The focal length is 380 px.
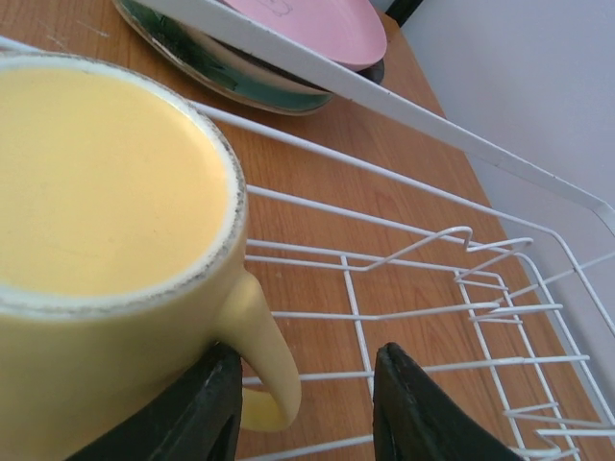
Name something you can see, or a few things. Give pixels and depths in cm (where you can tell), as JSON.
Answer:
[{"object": "white wire dish rack", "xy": [432, 288]}, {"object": "pale yellow handled mug", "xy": [106, 192], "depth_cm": 6.6}]

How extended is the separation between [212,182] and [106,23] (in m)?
0.247

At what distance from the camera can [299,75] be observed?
5.30 inches

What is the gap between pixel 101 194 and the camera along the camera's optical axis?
0.216ft

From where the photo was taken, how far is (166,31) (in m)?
0.230

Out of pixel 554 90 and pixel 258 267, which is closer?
pixel 258 267

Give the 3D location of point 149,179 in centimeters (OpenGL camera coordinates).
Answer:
(-2.9, 0.9, -6.9)

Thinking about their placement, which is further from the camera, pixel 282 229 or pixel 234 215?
pixel 282 229

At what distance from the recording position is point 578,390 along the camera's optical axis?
0.345m

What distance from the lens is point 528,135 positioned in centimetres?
45.8

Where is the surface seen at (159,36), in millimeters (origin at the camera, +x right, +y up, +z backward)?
(-91, 118, -229)

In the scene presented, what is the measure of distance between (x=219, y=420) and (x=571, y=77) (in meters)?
0.519

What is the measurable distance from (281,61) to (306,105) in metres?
0.150

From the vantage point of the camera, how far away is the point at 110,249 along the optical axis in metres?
0.063

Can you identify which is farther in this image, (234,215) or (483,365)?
(483,365)

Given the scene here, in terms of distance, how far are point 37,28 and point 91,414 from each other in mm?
241

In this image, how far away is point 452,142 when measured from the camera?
0.181m

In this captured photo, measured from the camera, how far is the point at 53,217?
6.2 cm
